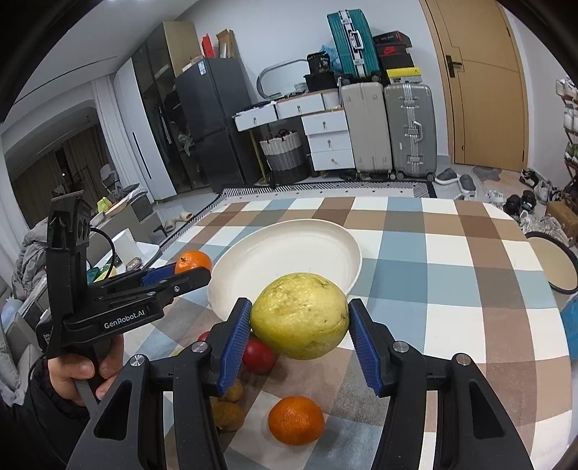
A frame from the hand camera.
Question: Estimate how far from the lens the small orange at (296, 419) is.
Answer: roughly 11.6cm

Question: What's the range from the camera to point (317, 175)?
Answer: roughly 188.5cm

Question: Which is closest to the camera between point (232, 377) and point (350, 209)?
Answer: point (232, 377)

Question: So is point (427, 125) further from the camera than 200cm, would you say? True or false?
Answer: false

